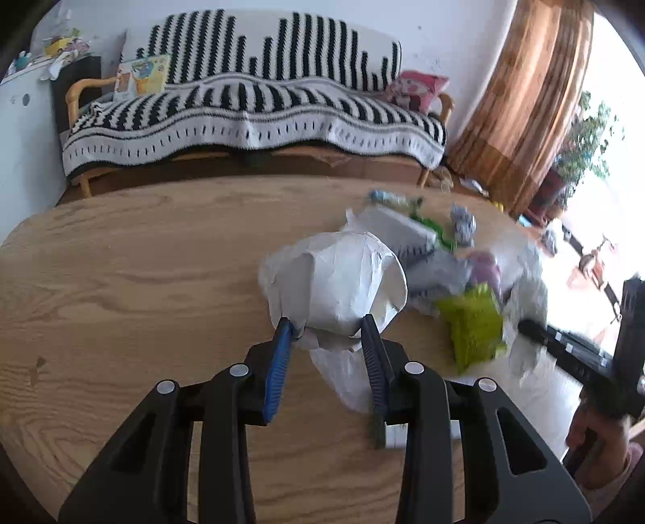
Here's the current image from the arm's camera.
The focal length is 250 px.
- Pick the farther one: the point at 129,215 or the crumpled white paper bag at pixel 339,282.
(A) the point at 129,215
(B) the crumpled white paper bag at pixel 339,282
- A
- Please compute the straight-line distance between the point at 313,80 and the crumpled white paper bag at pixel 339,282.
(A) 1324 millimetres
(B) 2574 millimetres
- A
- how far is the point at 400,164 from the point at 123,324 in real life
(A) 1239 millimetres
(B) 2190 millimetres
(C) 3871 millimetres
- A
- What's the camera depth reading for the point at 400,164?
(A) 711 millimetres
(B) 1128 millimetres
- B
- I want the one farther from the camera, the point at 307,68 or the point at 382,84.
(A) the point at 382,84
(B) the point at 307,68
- A
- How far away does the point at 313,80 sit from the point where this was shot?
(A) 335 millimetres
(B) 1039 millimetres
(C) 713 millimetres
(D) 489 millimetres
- B
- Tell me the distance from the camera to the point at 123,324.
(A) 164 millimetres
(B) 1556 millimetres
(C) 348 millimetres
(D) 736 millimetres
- A
